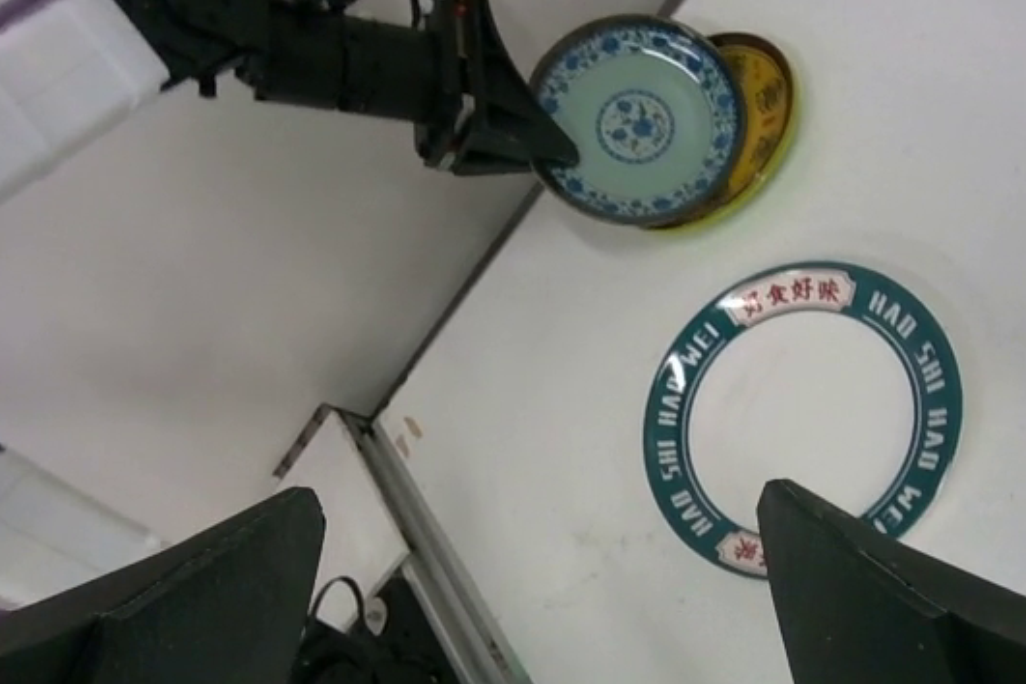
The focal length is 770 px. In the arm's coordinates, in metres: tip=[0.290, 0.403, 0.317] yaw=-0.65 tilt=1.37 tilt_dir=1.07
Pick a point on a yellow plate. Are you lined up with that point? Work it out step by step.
Yellow plate: at (762, 70)
Spot straight below the gripper: (930, 649)
Offset right in the image ~ -0.020 m
Offset up in the image ~ 0.365 m
Image right, in the arm's axes = (cos(yaw), sin(yaw)) = (cos(-0.65), sin(-0.65)) = (0.796, -0.605)
Image up, in the arm's axes = (-sin(yaw), cos(yaw)) = (0.605, 0.796)
Move = offset right * image right + offset up * image up = -0.020 * (0.796, -0.605) + 0.365 * (0.605, 0.796) = (0.205, 0.303) m
Goal = tip + move = (0.290, 0.403) + (0.205, 0.303) = (0.495, 0.706) m
Length of the move = sqrt(0.205**2 + 0.303**2) = 0.366 m
Lined up (within 0.02 m)? 0.366 >= 0.02, so no
